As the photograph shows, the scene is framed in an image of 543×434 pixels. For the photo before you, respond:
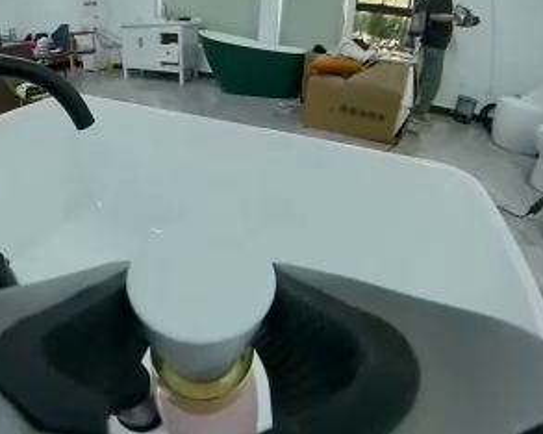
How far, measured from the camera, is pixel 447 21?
204.1cm

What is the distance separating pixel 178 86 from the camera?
2933mm

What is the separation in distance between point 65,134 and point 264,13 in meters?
2.92

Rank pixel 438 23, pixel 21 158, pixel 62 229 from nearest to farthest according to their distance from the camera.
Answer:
pixel 21 158 < pixel 62 229 < pixel 438 23

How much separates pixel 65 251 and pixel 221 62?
2.51 m

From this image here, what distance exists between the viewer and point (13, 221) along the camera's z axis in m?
0.74

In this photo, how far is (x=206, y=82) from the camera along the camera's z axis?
3104mm

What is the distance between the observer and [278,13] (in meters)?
2.74

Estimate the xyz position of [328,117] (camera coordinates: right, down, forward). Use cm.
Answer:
(48.8, -77.7, 219.4)

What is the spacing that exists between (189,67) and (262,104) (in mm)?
1228

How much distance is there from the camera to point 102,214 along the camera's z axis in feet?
3.38

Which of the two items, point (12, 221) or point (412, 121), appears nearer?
point (12, 221)

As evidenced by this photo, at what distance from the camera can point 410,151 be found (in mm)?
2148

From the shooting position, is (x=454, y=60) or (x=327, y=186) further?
(x=454, y=60)

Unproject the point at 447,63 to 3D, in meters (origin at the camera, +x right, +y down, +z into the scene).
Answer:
(2.014, -1.500, 2.616)

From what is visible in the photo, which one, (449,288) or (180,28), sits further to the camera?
(180,28)

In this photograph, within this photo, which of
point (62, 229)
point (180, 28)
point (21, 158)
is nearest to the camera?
point (21, 158)

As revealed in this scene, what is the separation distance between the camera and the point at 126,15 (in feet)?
9.76

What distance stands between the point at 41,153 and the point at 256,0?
10.196 feet

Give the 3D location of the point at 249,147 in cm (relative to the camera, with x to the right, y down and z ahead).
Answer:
(-6.0, -19.5, 77.9)

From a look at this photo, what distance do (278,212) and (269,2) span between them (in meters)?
3.03

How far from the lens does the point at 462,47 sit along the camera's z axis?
2.46 metres

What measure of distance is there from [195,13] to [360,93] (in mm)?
2554
